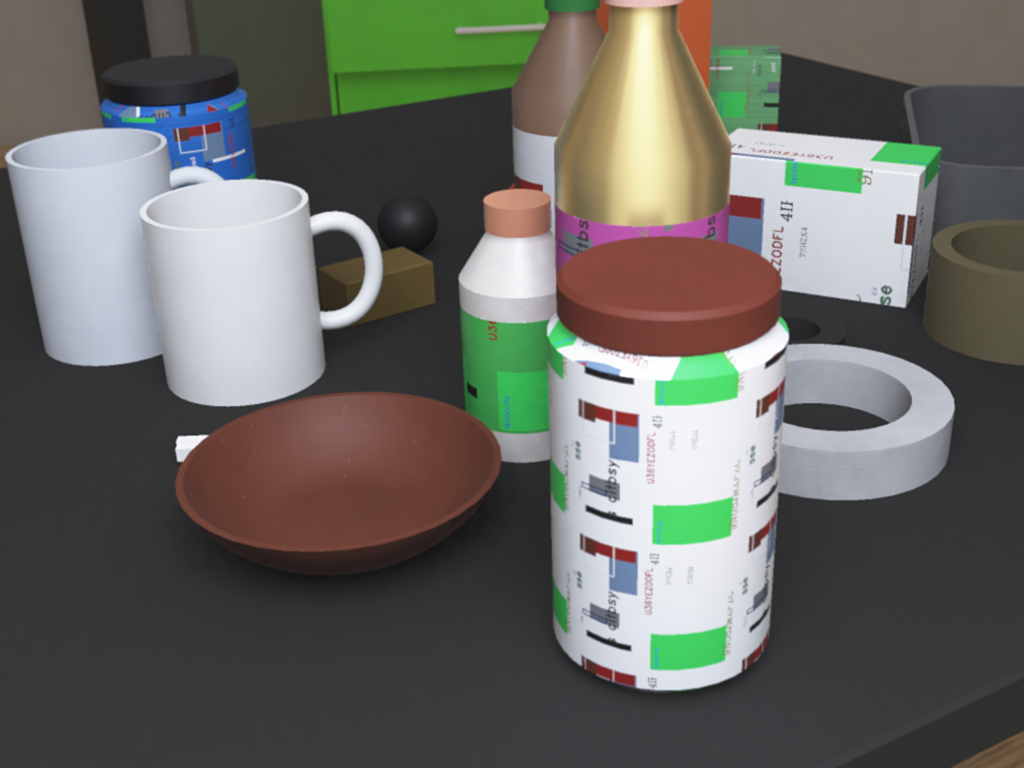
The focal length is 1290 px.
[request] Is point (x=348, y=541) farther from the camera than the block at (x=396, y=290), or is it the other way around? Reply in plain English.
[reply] Farther: the block at (x=396, y=290)
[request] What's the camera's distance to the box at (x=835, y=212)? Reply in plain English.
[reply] The box at (x=835, y=212) sits about 75 cm away.
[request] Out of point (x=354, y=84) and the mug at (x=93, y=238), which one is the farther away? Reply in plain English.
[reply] Point (x=354, y=84) is further away.
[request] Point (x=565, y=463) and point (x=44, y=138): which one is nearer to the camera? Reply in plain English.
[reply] Point (x=565, y=463), I think.
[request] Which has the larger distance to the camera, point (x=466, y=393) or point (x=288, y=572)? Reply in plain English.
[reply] That's point (x=466, y=393).
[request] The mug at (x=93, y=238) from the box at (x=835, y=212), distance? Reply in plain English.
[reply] I'd say 41 cm.
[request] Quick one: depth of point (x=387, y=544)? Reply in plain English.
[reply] It's roughly 48 cm from the lens.
